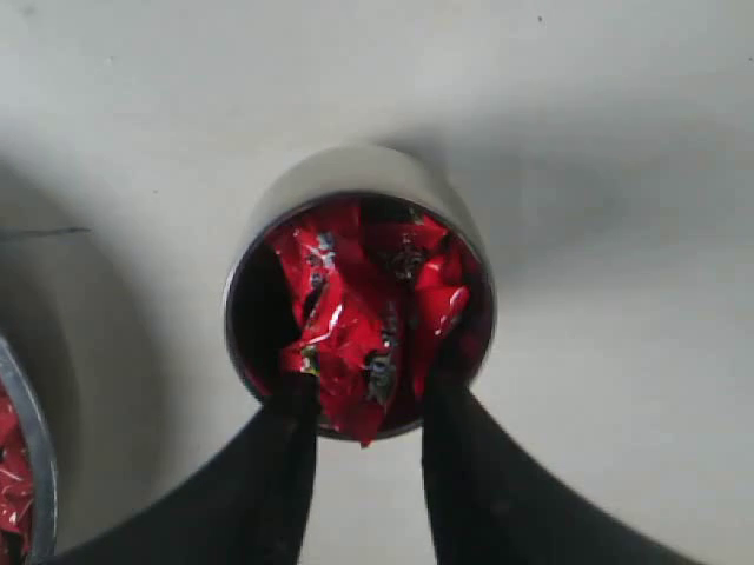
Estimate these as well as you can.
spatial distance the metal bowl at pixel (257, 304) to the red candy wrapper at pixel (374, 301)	1.2in
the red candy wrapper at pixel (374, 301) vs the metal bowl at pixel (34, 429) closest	The red candy wrapper
